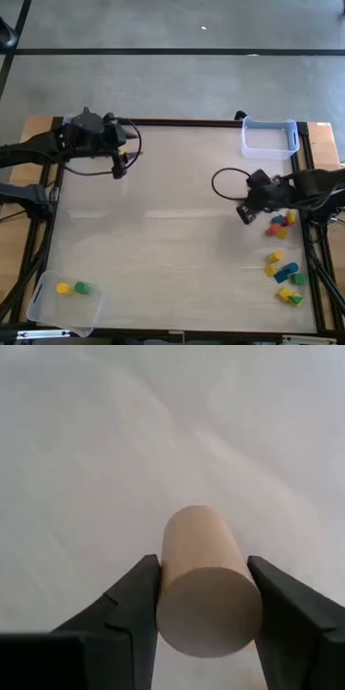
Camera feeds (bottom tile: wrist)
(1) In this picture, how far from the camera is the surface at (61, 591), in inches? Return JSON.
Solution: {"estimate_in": 10.3}
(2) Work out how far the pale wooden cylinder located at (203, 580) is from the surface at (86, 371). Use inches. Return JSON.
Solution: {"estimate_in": 10.3}
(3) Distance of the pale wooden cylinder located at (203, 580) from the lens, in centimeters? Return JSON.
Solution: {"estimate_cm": 8.2}
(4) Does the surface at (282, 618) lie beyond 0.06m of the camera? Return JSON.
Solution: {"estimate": true}
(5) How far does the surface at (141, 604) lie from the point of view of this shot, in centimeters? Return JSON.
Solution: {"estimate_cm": 6.8}
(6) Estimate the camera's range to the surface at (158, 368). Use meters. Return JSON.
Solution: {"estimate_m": 0.266}
